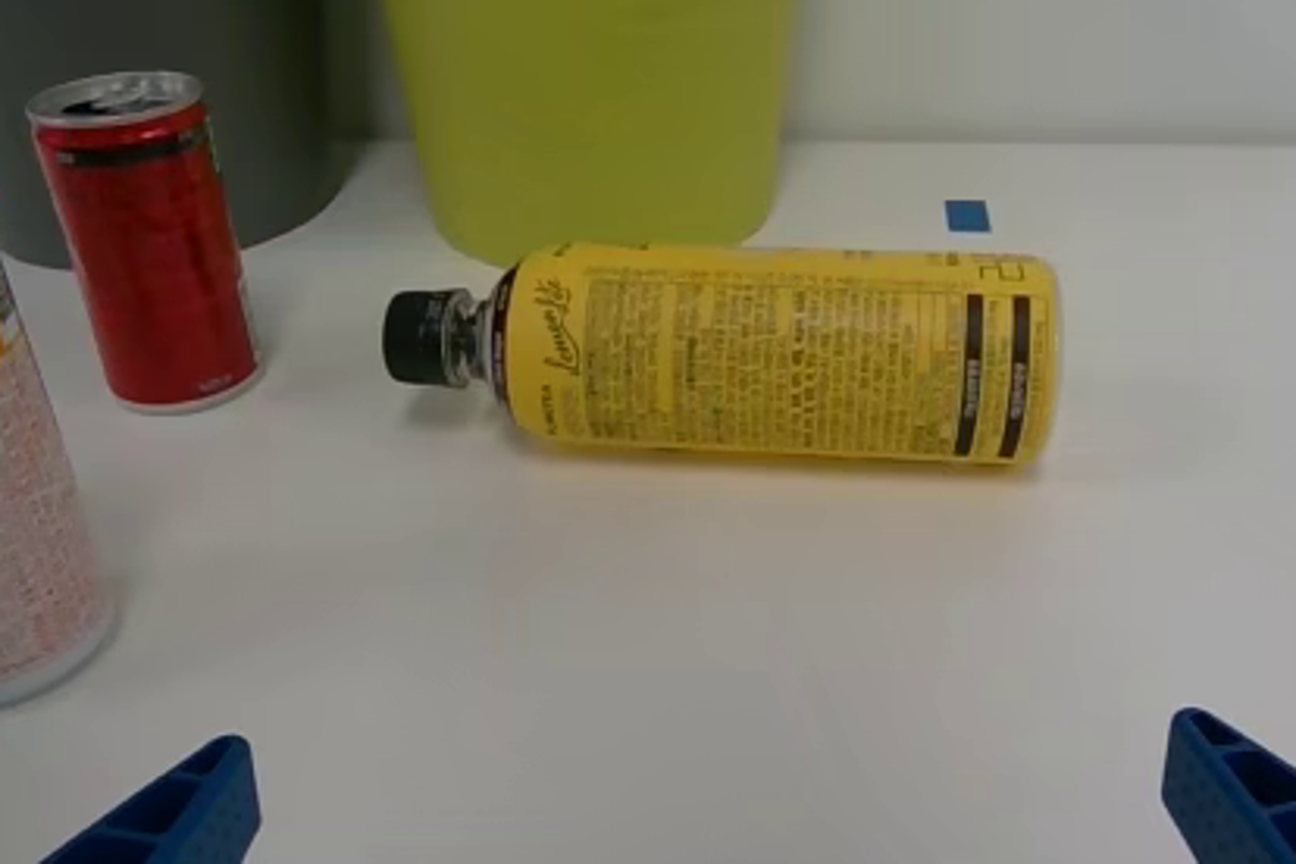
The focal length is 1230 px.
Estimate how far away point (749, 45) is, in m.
0.49
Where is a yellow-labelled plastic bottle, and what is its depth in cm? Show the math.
Position in the image: (859, 355)
Edge pixels: (383, 344), (1056, 361)
Apparent span = √((1056 - 383)² + (361 - 344)²) = 673 px
Actual span ≈ 20.5 cm
Distance from the camera = focal length · actual span / apparent span = 1230 · 20.5 / 673 = 37.5 cm
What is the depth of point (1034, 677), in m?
0.31
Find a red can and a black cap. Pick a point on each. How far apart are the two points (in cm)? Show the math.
Red can: pixel (139, 195), depth ≈ 38.3 cm
Black cap: pixel (417, 327), depth ≈ 38.7 cm
Offset across the image ≈ 9.6 cm
Depth offset = 38.7 - 38.3 = 0.4 cm
Total distance = √(offset across the image² + depth offset²) = √(9.6² + 0.4²) = 9.6 cm
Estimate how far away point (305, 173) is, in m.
0.56
